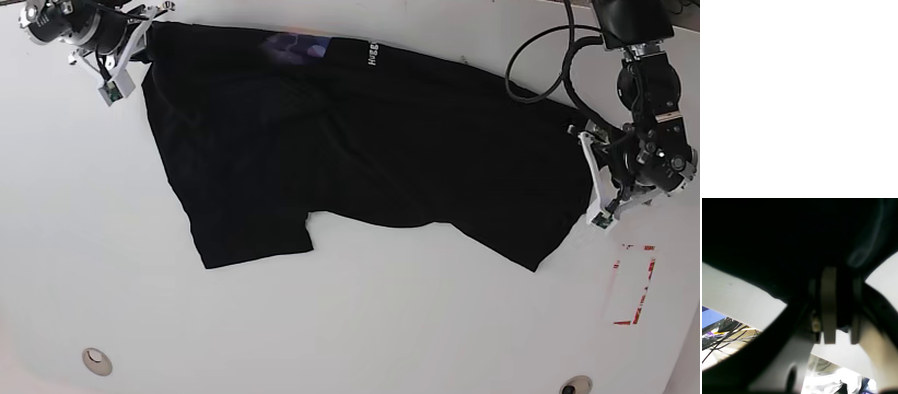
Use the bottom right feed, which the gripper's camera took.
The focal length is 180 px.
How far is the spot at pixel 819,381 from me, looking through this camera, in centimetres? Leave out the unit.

79.7

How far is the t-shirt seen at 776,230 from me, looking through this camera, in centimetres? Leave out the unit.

13.4

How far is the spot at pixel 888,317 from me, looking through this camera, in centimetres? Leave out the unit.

6.8

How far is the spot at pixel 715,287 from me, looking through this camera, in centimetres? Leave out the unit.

19.3

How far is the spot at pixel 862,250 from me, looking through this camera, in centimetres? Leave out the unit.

11.4

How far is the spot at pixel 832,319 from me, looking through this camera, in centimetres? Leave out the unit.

9.2

